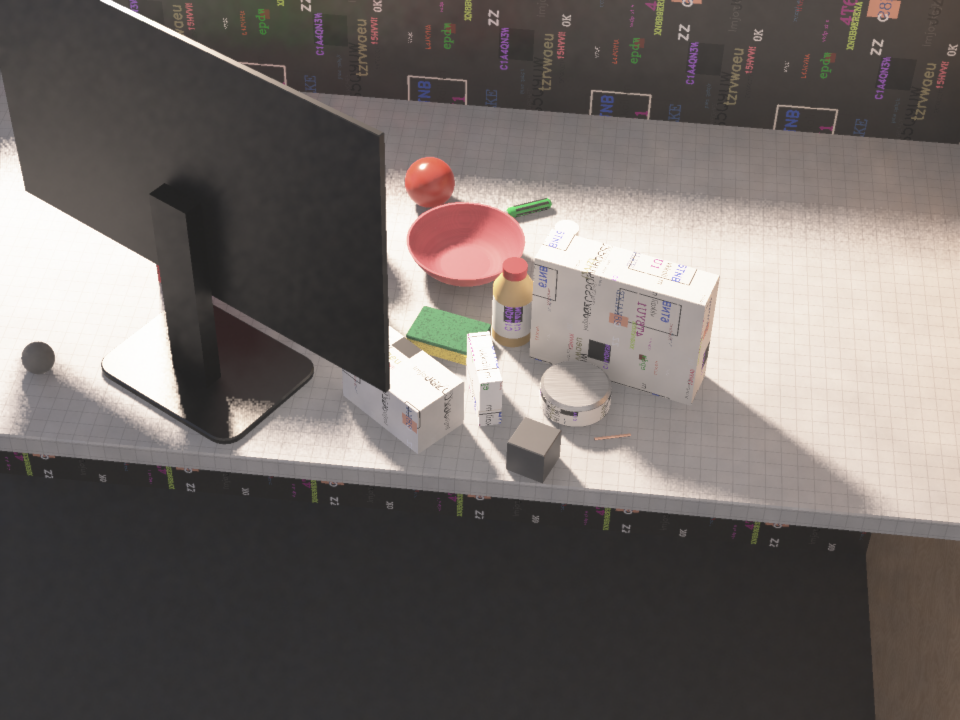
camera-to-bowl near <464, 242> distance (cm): 235
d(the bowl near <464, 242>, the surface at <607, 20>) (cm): 38
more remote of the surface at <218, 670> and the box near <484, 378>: surface at <218, 670>
